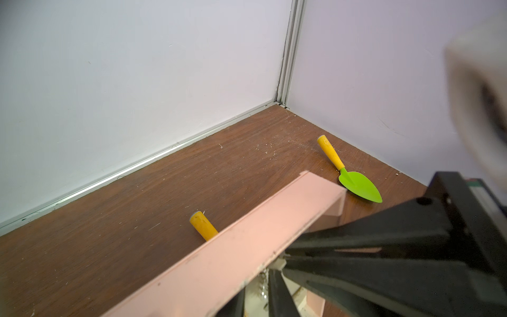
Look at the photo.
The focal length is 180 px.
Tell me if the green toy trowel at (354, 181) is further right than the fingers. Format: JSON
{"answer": true}

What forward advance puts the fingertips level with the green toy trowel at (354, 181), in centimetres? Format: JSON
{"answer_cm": 30.4}

